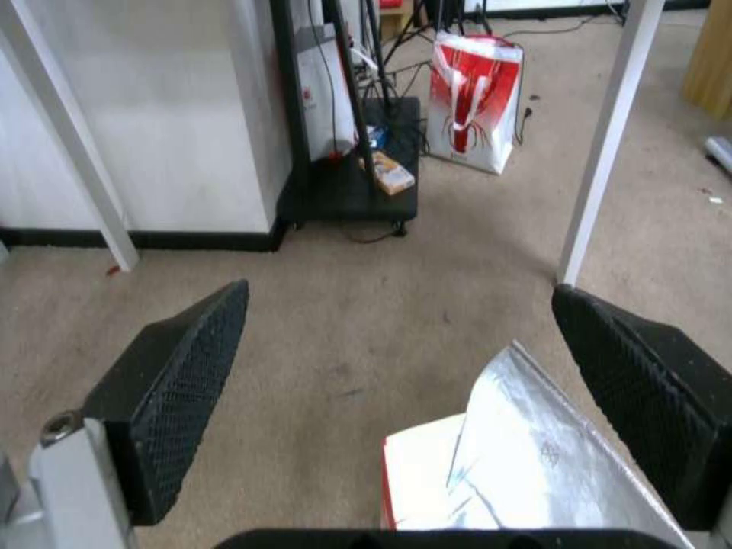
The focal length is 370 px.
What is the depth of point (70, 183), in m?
1.032
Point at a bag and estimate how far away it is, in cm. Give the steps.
Location: (476, 69)
Edges: (429, 98), (517, 106)
Size in the image = sqrt((517 - 429)**2 + (106 - 98)**2) = 88 px
Real size ~ 28.5 cm
Distance = focal length * real size / size in the image = 370 * 28.5 / 88 = 119.8 cm
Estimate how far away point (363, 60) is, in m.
1.116
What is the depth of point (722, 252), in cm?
95.4
